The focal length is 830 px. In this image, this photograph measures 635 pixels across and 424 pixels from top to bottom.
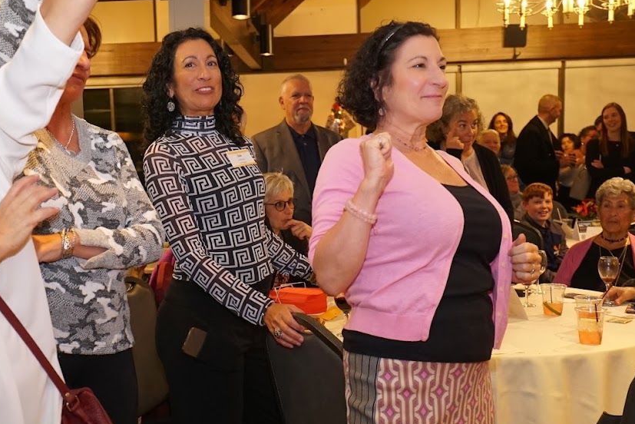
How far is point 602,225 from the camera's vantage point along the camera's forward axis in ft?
14.3

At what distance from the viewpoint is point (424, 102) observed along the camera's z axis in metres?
2.03

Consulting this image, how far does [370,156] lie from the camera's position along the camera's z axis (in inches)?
70.5

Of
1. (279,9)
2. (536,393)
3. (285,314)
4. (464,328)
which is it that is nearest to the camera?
(464,328)

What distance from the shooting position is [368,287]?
1.95m

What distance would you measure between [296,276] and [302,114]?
2540mm

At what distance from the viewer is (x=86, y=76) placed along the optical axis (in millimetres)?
2294

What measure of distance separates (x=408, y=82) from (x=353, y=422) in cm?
84

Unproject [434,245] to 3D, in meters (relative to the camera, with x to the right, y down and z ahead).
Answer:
(0.27, 0.08, 1.90)

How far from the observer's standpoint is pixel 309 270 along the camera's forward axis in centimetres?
284

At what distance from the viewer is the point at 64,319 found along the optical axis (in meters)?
2.09

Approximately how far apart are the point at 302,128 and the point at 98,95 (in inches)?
319

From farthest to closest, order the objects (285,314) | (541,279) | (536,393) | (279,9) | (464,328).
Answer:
(279,9), (541,279), (536,393), (285,314), (464,328)

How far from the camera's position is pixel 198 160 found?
8.21 ft

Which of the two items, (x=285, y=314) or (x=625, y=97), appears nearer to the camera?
(x=285, y=314)

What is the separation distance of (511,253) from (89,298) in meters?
1.10

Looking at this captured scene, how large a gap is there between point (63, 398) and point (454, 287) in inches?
36.1

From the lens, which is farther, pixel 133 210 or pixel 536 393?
pixel 536 393

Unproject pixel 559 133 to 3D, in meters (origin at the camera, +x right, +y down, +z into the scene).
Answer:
(3.59, -1.16, 12.59)

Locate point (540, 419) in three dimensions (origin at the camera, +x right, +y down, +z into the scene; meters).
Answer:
(0.74, 0.69, 2.75)

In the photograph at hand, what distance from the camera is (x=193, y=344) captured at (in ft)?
7.87

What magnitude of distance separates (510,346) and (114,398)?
1.37 meters
